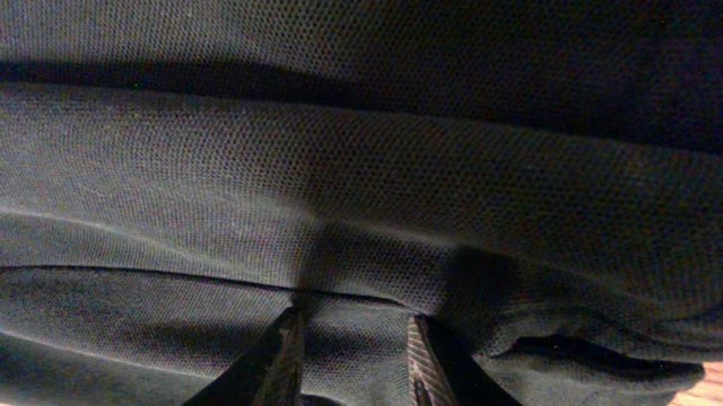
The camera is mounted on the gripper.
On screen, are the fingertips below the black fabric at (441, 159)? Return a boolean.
true
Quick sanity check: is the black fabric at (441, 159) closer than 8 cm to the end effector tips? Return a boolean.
true
